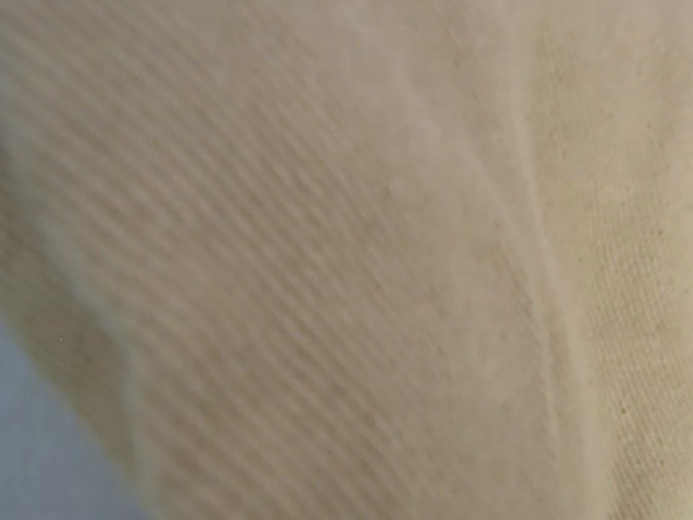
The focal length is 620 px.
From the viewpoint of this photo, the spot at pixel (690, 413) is 10.2 centimetres away.
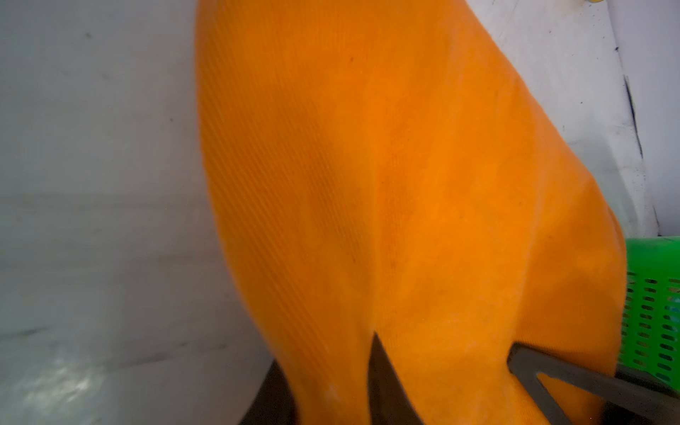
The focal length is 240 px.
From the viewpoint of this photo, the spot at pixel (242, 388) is 8.3 centimetres away.
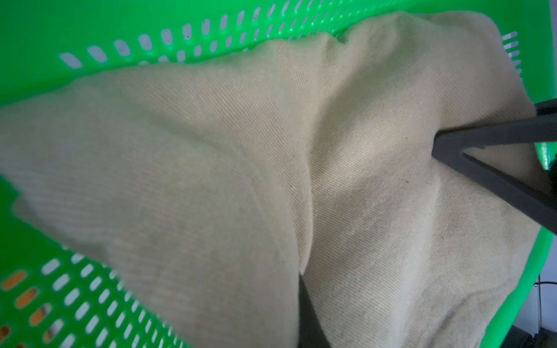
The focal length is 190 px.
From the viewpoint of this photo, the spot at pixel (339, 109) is 12.2 centimetres away.
